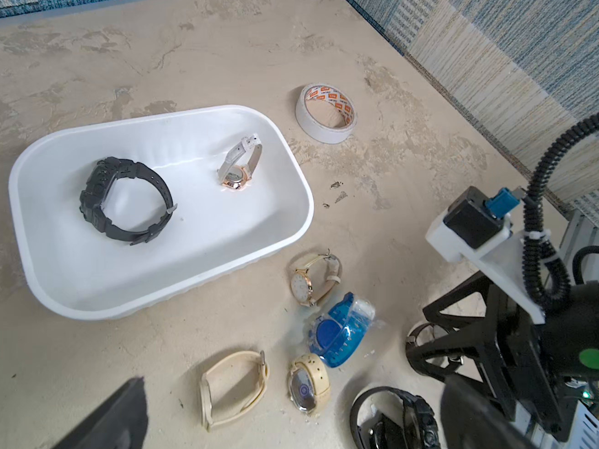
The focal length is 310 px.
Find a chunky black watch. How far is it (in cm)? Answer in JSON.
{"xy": [114, 168], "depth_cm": 28.6}
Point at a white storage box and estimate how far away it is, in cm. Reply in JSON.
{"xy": [95, 276], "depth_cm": 28.0}
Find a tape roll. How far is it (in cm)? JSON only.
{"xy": [318, 92], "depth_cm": 46.4}
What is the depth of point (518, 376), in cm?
21.4
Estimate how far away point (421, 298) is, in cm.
37.9
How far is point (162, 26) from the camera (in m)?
0.445
